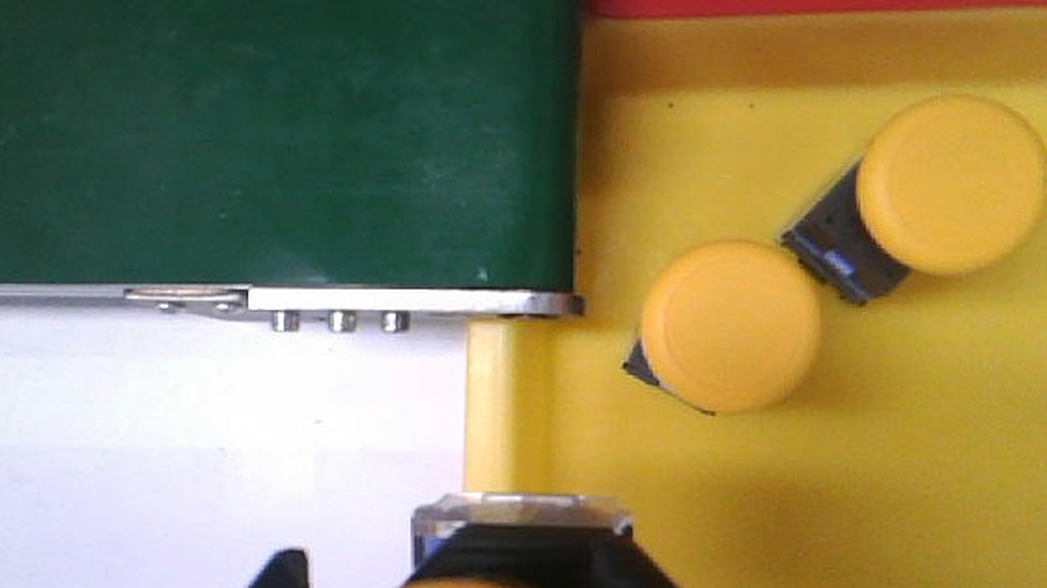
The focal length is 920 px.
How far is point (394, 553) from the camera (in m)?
0.290
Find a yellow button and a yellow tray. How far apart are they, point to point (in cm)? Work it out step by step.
Yellow button: pixel (956, 174), depth ≈ 19.6 cm
Yellow tray: pixel (859, 527), depth ≈ 26.8 cm
Difference across the image ≈ 8.8 cm
Depth difference = 26.8 - 19.6 = 7.2 cm
Distance = √(difference across the image² + depth difference²) = √(8.8² + 7.2²) = 11.4 cm
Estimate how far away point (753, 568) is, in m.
0.272
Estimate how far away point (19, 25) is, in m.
0.235
